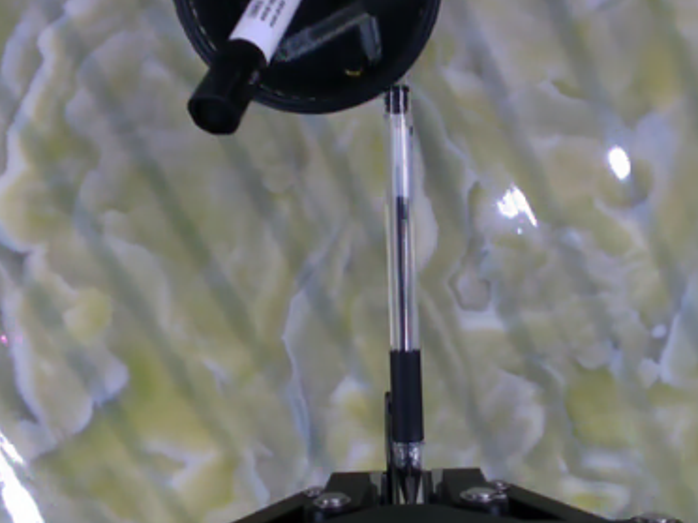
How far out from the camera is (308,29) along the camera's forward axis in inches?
13.28

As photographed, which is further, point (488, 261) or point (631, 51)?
point (488, 261)

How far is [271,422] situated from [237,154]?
0.14m

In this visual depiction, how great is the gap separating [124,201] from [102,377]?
91 millimetres

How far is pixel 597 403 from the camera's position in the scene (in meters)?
0.42

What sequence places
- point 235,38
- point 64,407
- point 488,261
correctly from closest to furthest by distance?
point 235,38 < point 488,261 < point 64,407

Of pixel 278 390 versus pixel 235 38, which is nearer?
pixel 235 38

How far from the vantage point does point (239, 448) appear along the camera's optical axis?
0.44 meters

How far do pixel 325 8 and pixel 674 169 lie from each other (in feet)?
0.59

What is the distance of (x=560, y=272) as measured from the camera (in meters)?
0.41

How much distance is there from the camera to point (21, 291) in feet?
1.38

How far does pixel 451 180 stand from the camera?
0.40 m

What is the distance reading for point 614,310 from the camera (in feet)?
1.35

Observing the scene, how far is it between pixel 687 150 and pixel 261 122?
19.8cm

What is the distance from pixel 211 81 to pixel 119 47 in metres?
0.14

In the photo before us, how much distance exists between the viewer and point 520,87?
383 mm

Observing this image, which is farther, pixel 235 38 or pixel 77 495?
pixel 77 495

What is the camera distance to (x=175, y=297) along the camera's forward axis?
419mm

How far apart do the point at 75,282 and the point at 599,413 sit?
10.54 inches

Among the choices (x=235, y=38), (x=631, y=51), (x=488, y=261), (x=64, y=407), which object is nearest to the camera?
(x=235, y=38)

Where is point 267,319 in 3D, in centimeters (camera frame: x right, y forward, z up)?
(-4.0, 42.0, -2.9)

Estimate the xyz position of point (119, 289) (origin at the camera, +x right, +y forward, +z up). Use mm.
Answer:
(-110, 419, -14)

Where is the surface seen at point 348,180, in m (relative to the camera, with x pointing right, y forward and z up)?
(0.000, 0.399, 0.038)
